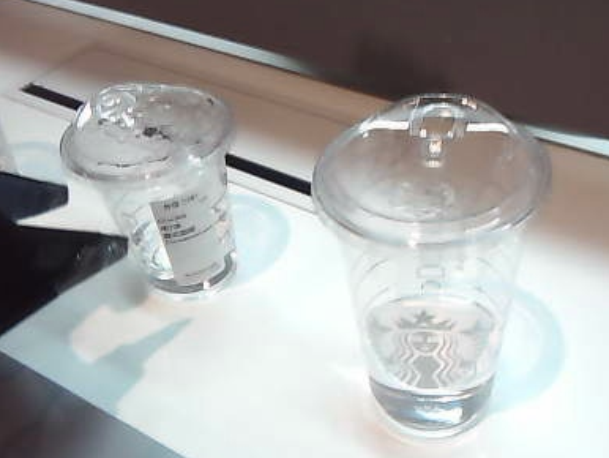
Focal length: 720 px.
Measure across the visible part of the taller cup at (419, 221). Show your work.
Actual size ≈ 14.5 cm
Endpoints: (372, 388), (455, 95)
Apparent size = sqrt((455 - 372)^2 + (388 - 95)^2) = 305 px
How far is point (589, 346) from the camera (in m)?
0.407
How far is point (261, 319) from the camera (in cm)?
44.2
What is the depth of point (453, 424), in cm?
36.4
